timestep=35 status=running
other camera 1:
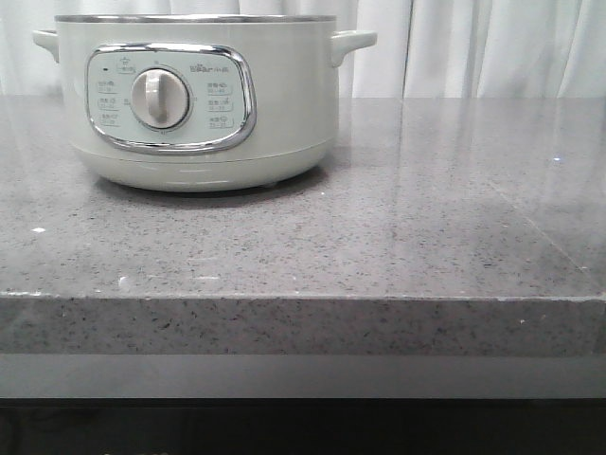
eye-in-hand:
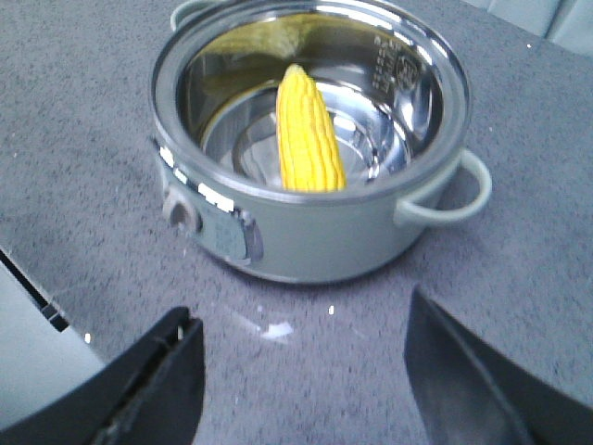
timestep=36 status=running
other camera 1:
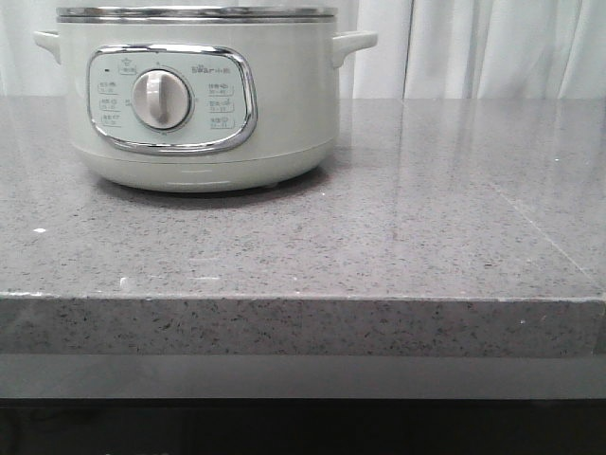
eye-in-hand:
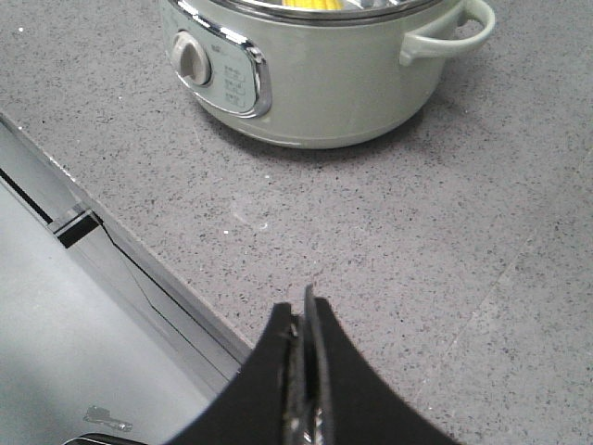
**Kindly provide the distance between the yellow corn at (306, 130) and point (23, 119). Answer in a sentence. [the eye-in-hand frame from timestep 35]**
I get 0.323 metres.

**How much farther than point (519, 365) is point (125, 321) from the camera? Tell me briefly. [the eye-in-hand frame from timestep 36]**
Estimated 0.800 metres.

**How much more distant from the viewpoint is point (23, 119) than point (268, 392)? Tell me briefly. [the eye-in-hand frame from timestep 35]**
About 0.148 metres further away.

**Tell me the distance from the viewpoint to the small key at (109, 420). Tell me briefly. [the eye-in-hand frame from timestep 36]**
About 0.985 metres.

